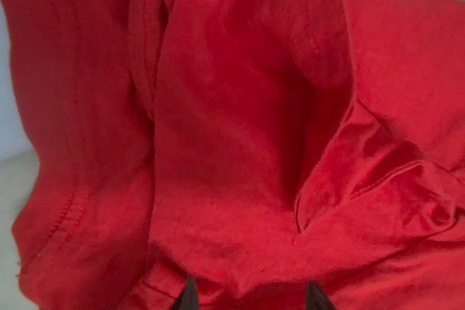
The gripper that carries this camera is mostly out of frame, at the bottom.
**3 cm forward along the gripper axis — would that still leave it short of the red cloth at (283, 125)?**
yes

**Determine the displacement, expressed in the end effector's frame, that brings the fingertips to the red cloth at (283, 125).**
20 mm to the right / 37 mm up / 71 mm forward

